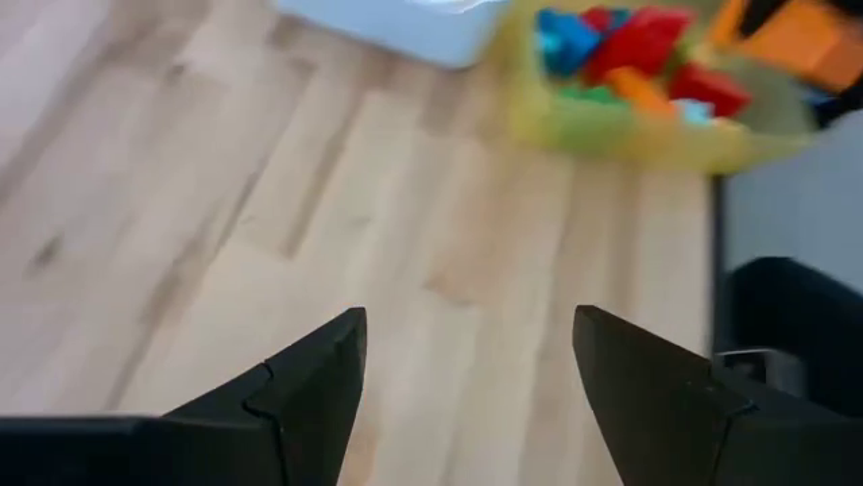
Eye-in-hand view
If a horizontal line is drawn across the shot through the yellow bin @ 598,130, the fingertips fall below it.
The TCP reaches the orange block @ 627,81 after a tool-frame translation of 15.5 cm right, 6.2 cm up and 30.4 cm forward.
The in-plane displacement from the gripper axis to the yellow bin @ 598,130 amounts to 11.6 cm right and 2.5 cm up.
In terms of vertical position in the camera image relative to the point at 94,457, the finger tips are further up.
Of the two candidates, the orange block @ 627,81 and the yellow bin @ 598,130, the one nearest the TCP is the yellow bin.
